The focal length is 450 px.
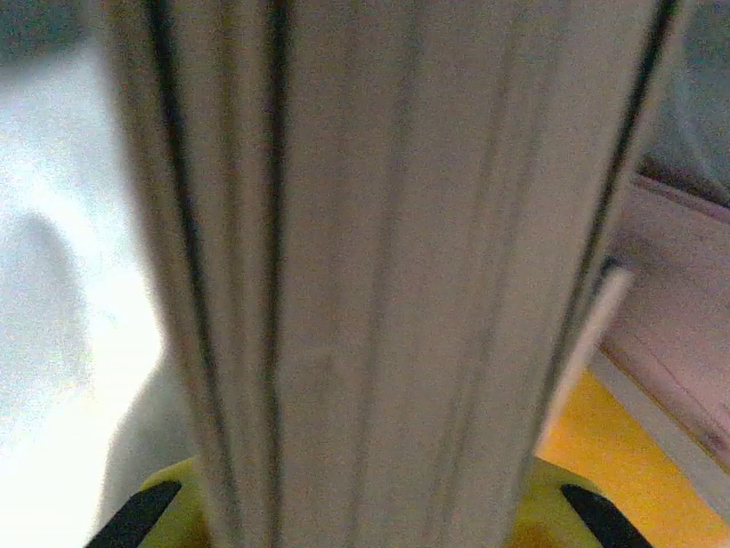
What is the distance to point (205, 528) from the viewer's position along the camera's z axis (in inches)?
2.12

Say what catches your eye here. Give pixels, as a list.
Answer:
- book (376,285)

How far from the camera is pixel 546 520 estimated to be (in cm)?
5.5

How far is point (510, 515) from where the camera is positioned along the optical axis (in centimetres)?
5.7

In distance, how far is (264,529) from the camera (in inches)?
2.30

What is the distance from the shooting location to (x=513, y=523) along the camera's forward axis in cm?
5.6

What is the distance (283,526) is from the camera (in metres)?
0.058

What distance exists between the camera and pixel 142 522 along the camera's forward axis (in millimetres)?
55

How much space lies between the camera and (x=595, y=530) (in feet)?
0.176
